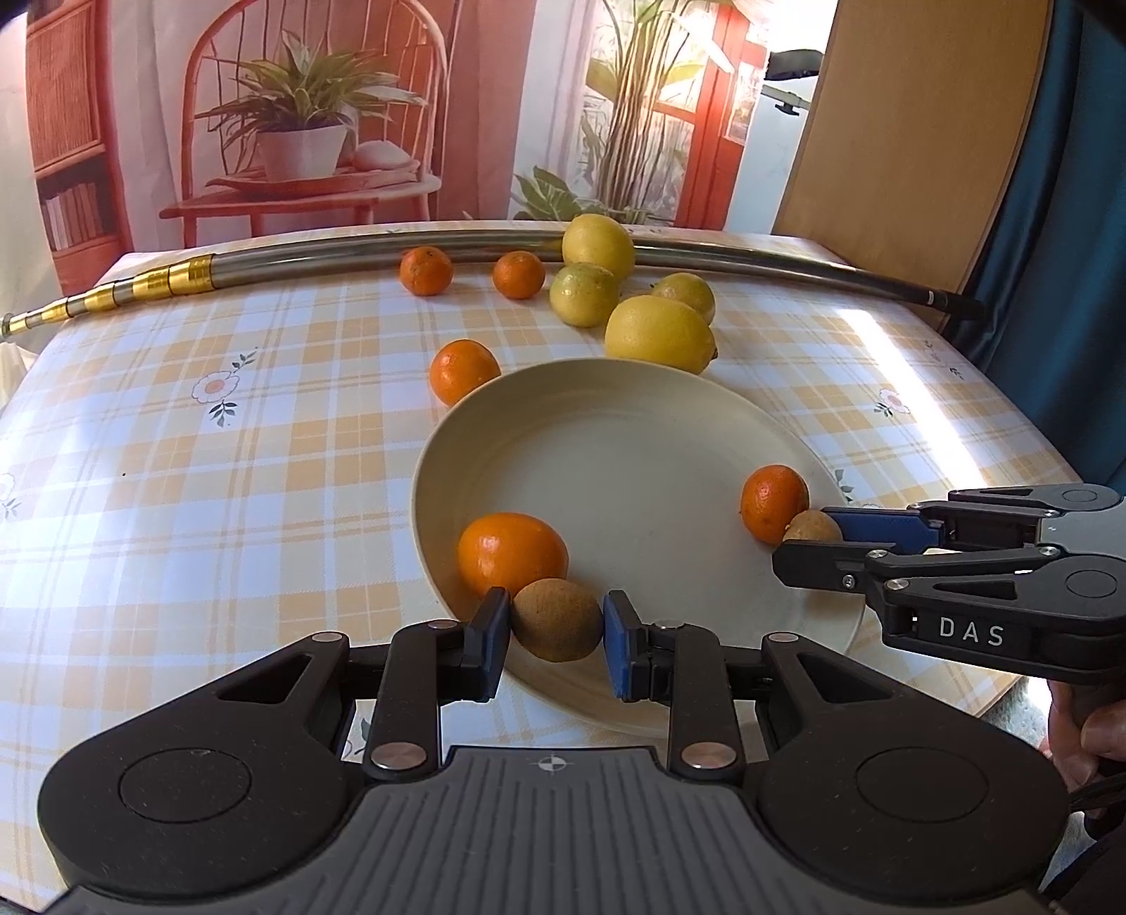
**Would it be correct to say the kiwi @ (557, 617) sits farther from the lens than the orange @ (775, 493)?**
No

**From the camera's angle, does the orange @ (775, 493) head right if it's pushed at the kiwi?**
No

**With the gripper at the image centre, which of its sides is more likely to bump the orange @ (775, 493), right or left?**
Right

